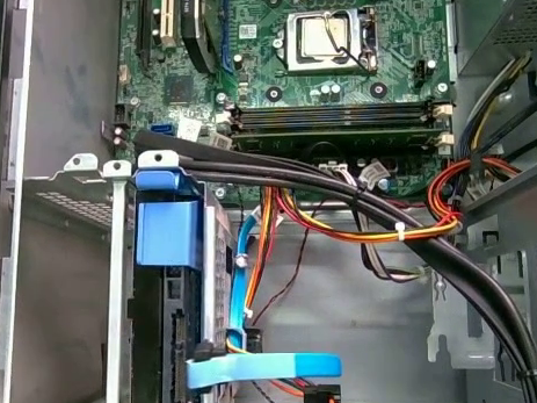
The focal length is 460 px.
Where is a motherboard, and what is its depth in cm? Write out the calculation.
Location: (321, 70)
Endpoints: (118, 84), (449, 84)
Size in pixels = 449 - 118 = 331 px
Real size ≈ 24.1 cm
Depth = focal length · real size / size in pixels = 460 · 24.1 / 331 = 33.5 cm
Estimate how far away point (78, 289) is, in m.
0.292
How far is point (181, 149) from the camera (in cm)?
26.4
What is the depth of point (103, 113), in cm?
33.0
